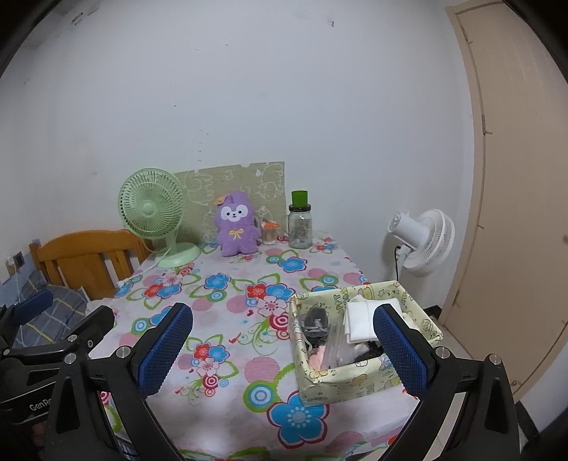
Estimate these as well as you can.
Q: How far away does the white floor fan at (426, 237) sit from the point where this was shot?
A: 71.7 centimeters
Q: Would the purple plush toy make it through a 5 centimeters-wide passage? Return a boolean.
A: false
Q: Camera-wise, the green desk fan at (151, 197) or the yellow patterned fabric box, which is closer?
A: the yellow patterned fabric box
